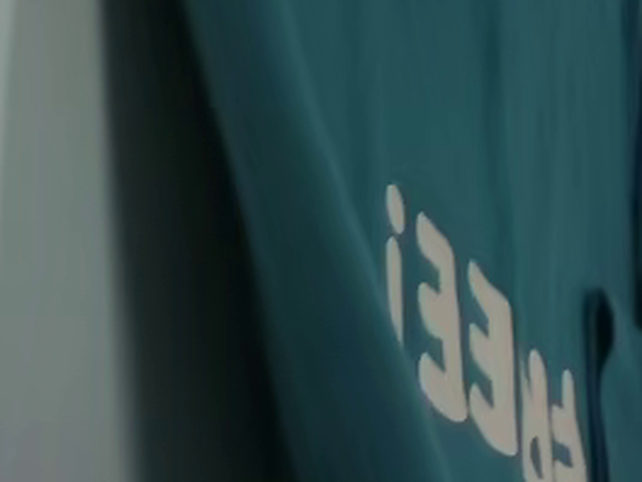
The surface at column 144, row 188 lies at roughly 25.8 cm from the camera.
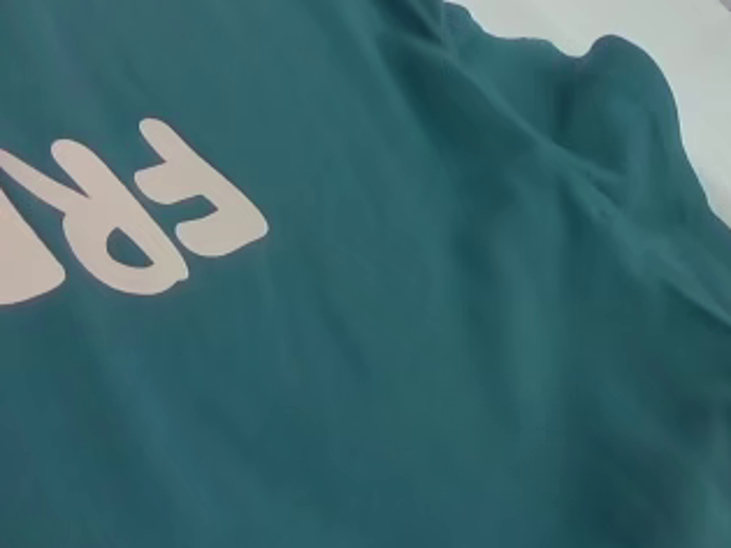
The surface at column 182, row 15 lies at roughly 45.7 cm from the camera.
